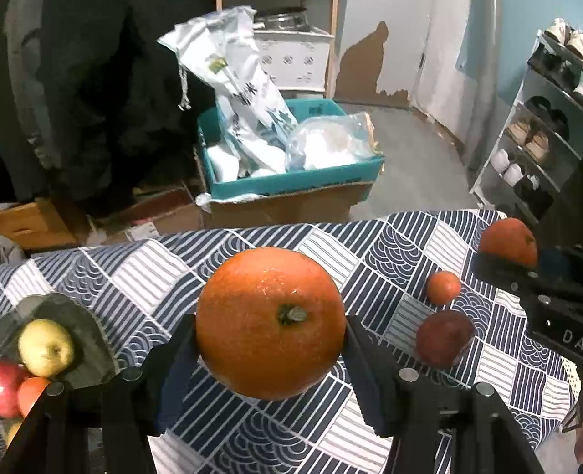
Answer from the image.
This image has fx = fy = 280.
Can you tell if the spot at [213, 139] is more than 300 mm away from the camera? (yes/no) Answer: yes
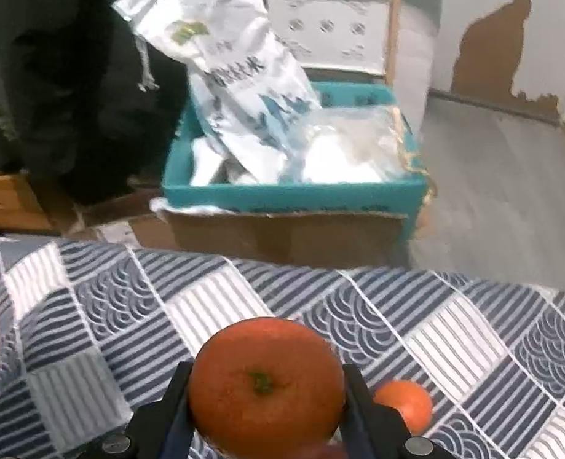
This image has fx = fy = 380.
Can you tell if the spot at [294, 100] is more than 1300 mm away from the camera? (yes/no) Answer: no
